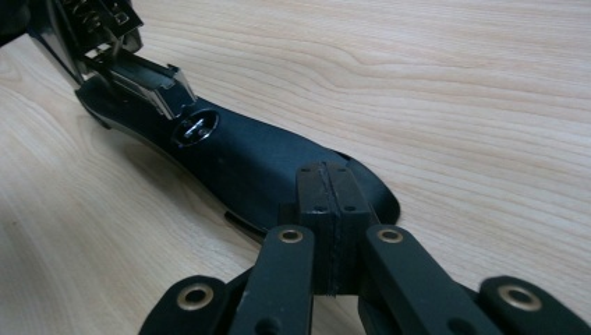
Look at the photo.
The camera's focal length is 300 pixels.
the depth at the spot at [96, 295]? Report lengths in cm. approx. 13.1 cm
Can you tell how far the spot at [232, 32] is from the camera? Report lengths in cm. approx. 25.8 cm
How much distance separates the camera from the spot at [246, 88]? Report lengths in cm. approx. 20.1 cm
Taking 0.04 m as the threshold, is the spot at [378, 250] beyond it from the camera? yes
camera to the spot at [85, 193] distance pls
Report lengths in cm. approx. 17.4 cm
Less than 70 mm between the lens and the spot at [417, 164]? no
